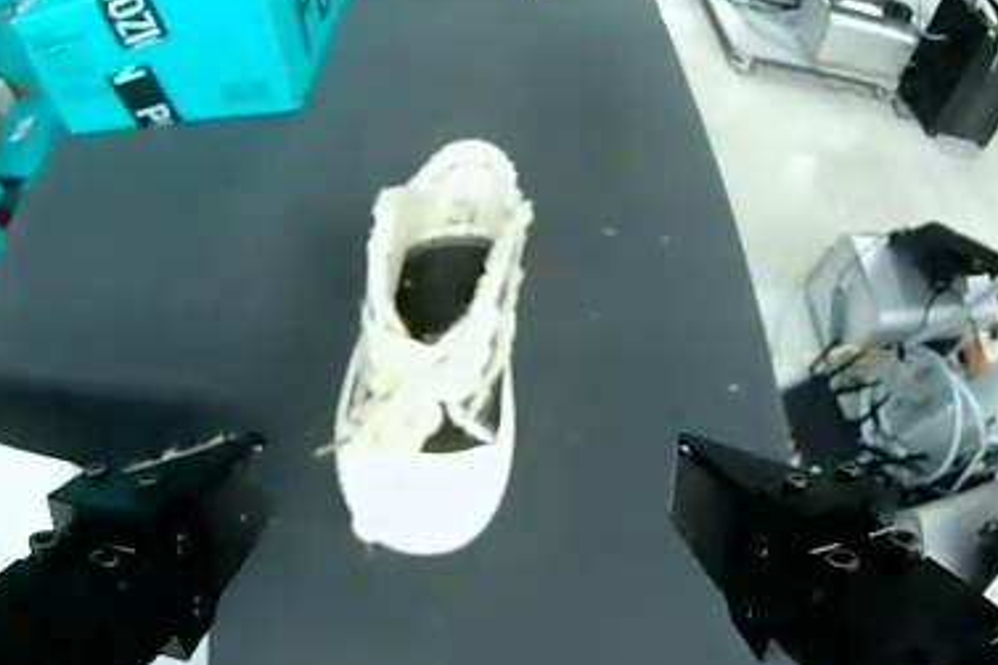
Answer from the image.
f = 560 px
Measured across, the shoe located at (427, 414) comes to 8 centimetres.
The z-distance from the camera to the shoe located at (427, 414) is 26 centimetres.
